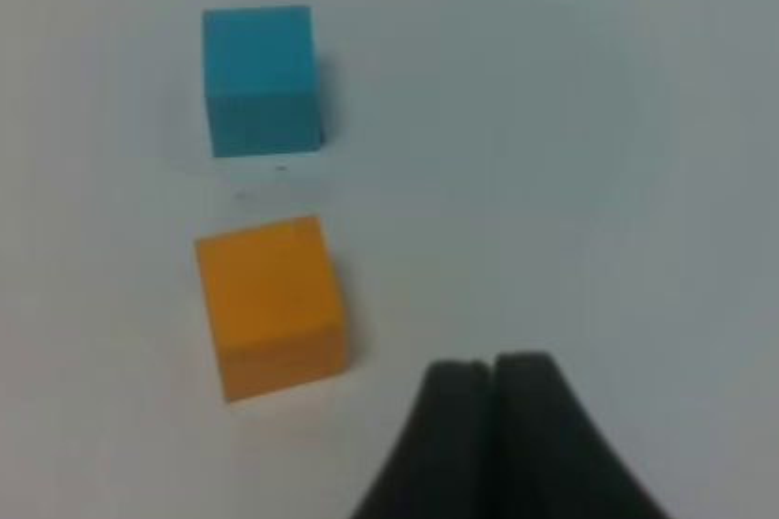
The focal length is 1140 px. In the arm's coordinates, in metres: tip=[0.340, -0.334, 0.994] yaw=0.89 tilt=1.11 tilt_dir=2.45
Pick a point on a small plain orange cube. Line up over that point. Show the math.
Small plain orange cube: at (276, 310)
Where the gripper would land: below the picture
Gap right in the picture ≈ -0.041 m
Gap up in the picture ≈ 0.135 m
Picture right, in the arm's axes = (cos(yaw), sin(yaw)) = (cos(0.89), sin(0.89)) = (0.629, 0.777)
Picture up, in the arm's axes = (-sin(yaw), cos(yaw)) = (-0.777, 0.629)
Move = gap right · picture right + gap up · picture up = -0.041 · (0.629, 0.777) + 0.135 · (-0.777, 0.629) = (-0.131, 0.053) m
New position = tip + move = (0.340, -0.334) + (-0.131, 0.053) = (0.209, -0.281) m
Length of the move = √((-0.131)² + 0.053²) = 0.141 m
Lined up already (within 0.02 m)? 0.141 ≥ 0.02, so no
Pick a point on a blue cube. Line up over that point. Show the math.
Blue cube: at (259, 51)
Where the gripper would land: below the picture
Gap right in the picture ≈ -0.056 m
Gap up in the picture ≈ 0.243 m
Picture right, in the arm's axes = (cos(yaw), sin(yaw)) = (cos(0.89), sin(0.89)) = (0.629, 0.777)
Picture up, in the arm's axes = (-sin(yaw), cos(yaw)) = (-0.777, 0.629)
Move = gap right · picture right + gap up · picture up = -0.056 · (0.629, 0.777) + 0.243 · (-0.777, 0.629) = (-0.224, 0.109) m
New position = tip + move = (0.340, -0.334) + (-0.224, 0.109) = (0.116, -0.225) m
Length of the move = √((-0.224)² + 0.109²) = 0.249 m
Lined up already (within 0.02 m)? 0.249 ≥ 0.02, so no
